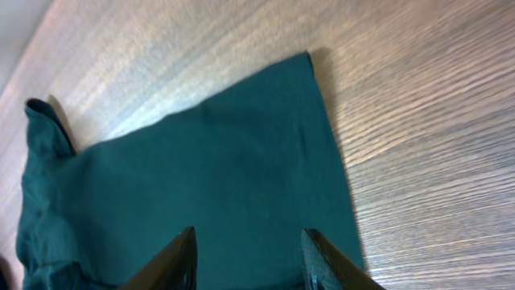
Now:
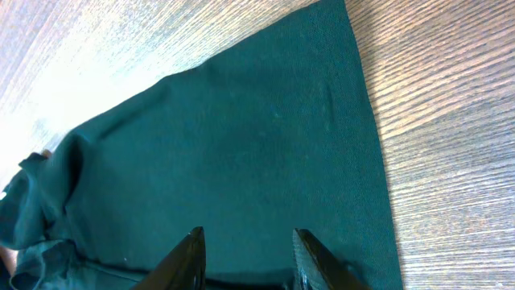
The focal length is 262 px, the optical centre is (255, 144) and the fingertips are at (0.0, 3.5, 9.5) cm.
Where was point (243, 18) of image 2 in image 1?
[232, 67]
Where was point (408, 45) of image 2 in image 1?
[361, 91]
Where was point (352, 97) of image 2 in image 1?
[320, 134]
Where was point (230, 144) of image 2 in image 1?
[221, 173]
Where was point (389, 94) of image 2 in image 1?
[350, 130]
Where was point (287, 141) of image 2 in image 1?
[269, 171]
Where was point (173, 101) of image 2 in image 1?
[174, 134]
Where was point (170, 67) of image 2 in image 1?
[172, 105]
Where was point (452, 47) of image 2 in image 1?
[394, 93]
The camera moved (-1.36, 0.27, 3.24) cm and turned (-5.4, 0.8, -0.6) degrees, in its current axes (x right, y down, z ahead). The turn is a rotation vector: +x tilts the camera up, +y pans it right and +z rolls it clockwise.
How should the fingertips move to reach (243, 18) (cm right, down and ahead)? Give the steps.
Same point in image 1: (232, 67)
Lens distortion: small
Corrected for the turn = (232, 67) rotated by (5.4, -0.8, 0.6) degrees = (228, 39)
Shift in y = 39 - 18 = 21 px
Pixels from centre = 39 - 144 = -105 px
Depth = (focal length * move down - pixels from centre * move ahead) / shift = (262 * 0.27 - (-105) * 3.24) / 21 = (70.74 - (-340.2)) / 21 = 410.94 / 21 = 19.6 cm
Right of the camera = (x - centre x) * depth / focal length = (243 - 255) * 19.6 / 262 = -0.9 cm
Down from the camera = (y - centre y) * depth / focal length = (18 - 144) * 19.6 / 262 = -9.4 cm
From the fingertips = (right, down, depth) - fingertips = (-0.9, -9.4, 19.6) - (0.0, 3.5, 9.5) = (-0.9, -12.9, 10.1) cm
Would closing now pinch that exact spot? no
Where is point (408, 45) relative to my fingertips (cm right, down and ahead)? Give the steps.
Same point in image 1: (361, 91)
Lens distortion: small
Corrected for the turn = (361, 91) rotated by (5.4, -0.8, 0.6) degrees = (360, 66)
Shift in x = 360 - 408 = -48 px
Pixels from centre = 360 - 255 = 105 px
Depth = (focal length * move right - pixels from centre * move ahead) / shift = (262 * (-1.36) - 105 * 3.24) / (-48) = (-356.32 - 340.2) / (-48) = -696.52 / (-48) = 14.5 cm
Right of the camera = (x - centre x) * depth / focal length = (408 - 255) * 14.5 / 262 = 8.5 cm
Down from the camera = (y - centre y) * depth / focal length = (45 - 144) * 14.5 / 262 = -5.5 cm
From the fingertips = (right, down, depth) - fingertips = (8.5, -5.5, 14.5) - (0.0, 3.5, 9.5) = (8.5, -9.0, 5.0) cm
Would closing now pinch that exact spot? no
